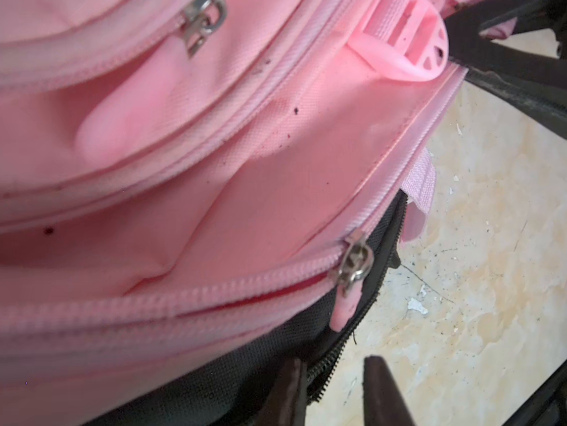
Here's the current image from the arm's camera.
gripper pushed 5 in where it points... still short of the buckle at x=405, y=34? No
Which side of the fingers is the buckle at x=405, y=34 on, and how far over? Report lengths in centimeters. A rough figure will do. right: 3
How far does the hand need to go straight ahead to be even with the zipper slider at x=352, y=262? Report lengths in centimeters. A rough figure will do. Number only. 2
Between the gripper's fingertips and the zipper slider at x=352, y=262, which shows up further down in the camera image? The gripper's fingertips
